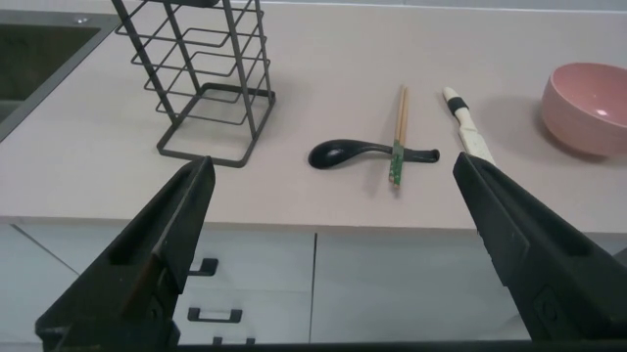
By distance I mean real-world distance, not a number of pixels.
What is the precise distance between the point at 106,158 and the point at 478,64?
2.104ft

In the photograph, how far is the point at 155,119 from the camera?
44.8 cm

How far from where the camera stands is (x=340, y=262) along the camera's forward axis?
449mm

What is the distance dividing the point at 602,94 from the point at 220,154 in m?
0.550

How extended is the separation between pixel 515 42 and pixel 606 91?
26.6cm

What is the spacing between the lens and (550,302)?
0.078 m

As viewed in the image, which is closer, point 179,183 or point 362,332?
point 179,183

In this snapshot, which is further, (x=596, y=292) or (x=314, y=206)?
(x=314, y=206)

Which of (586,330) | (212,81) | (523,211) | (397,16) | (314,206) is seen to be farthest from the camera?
(397,16)

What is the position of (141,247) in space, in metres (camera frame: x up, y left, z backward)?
(-0.017, 0.045, -0.084)

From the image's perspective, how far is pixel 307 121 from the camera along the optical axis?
0.455 meters

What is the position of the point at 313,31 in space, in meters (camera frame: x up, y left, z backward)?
(0.309, -0.005, -0.652)

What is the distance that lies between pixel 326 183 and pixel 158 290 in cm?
30.8

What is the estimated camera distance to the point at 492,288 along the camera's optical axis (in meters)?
0.542

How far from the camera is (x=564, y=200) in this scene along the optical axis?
0.386 meters

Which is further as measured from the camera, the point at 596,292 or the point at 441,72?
the point at 441,72

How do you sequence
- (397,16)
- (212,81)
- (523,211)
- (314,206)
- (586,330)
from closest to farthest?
(586,330) → (523,211) → (314,206) → (212,81) → (397,16)

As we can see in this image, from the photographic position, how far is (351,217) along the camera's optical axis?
35.2 cm

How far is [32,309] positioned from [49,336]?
80.8 cm

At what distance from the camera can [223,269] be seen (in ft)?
1.562

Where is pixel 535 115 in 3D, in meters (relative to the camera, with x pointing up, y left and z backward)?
(0.105, -0.354, -0.499)

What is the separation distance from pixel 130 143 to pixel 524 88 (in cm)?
63.3

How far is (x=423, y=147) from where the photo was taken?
43.4cm
